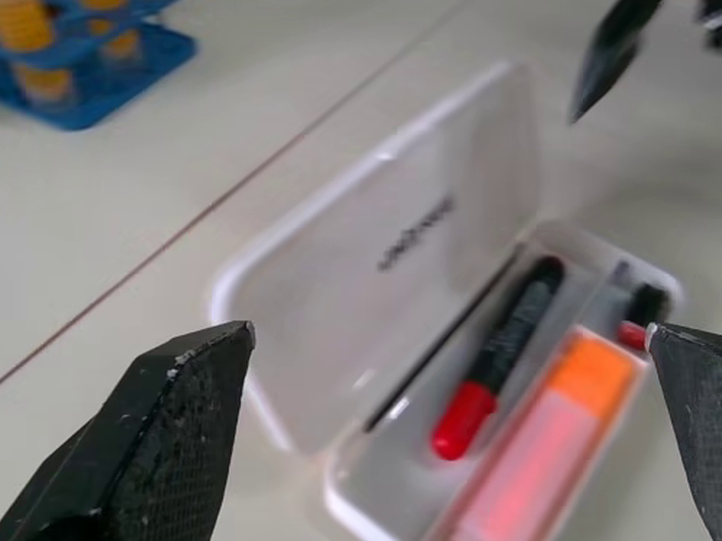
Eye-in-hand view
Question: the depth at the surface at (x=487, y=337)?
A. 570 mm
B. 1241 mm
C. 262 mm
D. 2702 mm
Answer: C. 262 mm

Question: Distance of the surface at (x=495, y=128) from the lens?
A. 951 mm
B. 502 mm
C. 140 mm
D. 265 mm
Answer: D. 265 mm

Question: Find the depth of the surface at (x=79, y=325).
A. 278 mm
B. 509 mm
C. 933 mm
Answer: A. 278 mm

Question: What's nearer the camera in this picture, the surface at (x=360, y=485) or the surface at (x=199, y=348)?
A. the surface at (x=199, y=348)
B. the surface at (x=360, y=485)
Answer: A. the surface at (x=199, y=348)

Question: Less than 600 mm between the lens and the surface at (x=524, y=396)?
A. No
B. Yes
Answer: B. Yes

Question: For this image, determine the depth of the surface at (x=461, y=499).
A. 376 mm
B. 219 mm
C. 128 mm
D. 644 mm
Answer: B. 219 mm

